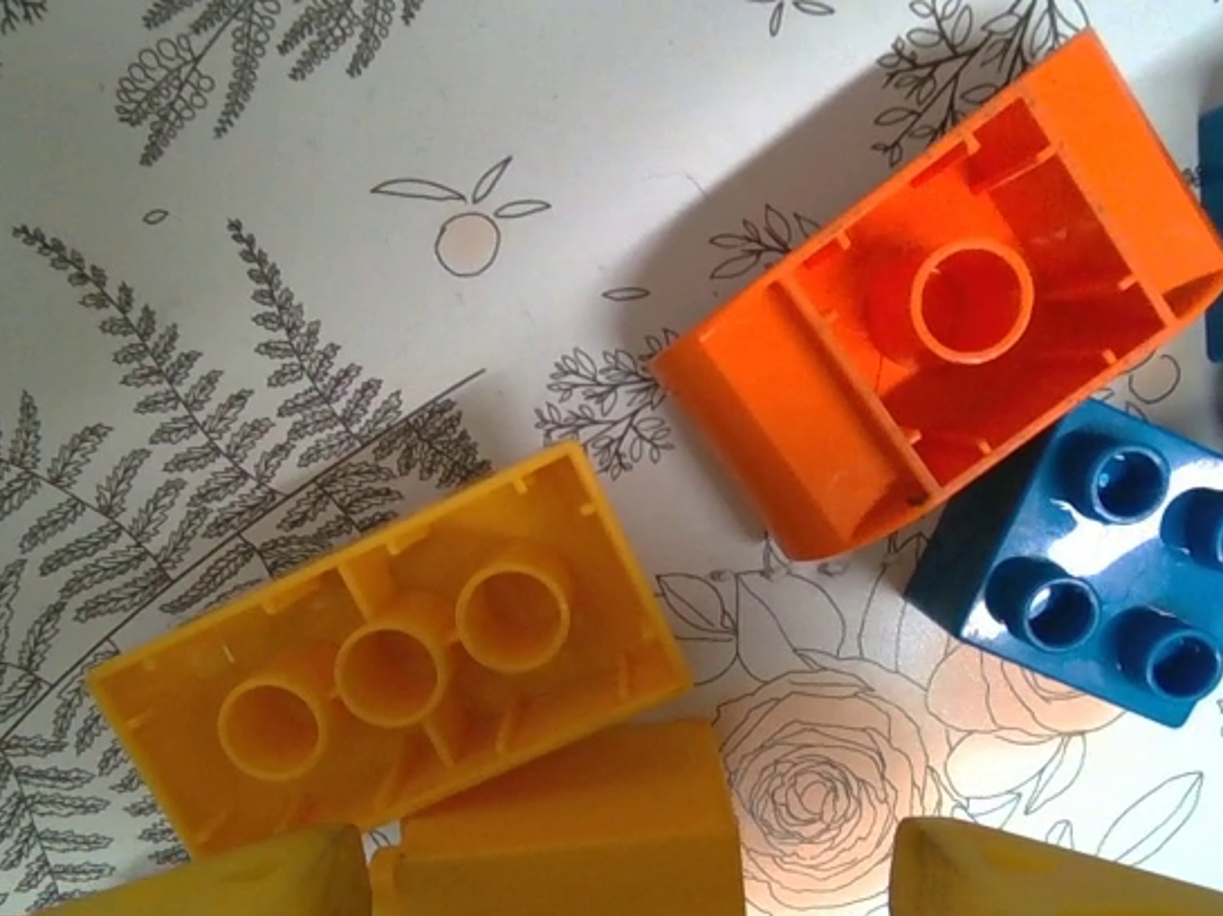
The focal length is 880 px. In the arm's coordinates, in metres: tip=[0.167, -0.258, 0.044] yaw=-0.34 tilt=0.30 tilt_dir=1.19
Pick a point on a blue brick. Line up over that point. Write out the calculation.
Blue brick: at (1107, 560)
Where the gripper would land: (629, 851)
Offset right in the image ≈ 0.056 m
Offset up in the image ≈ 0.029 m
Image right, in the arm's axes = (cos(yaw), sin(yaw)) = (cos(-0.34), sin(-0.34)) = (0.943, -0.333)
Image up, in the arm's axes = (-sin(yaw), cos(yaw)) = (0.333, 0.943)
Move = offset right × image right + offset up × image up = 0.056 × (0.943, -0.333) + 0.029 × (0.333, 0.943) = (0.062, 0.009) m
New position = tip + move = (0.167, -0.258) + (0.062, 0.009) = (0.229, -0.249) m
Distance to move = √(0.062² + 0.009²) = 0.063 m
Lined up before the move (within 0.02 m)? 0.063 ≥ 0.02, so no
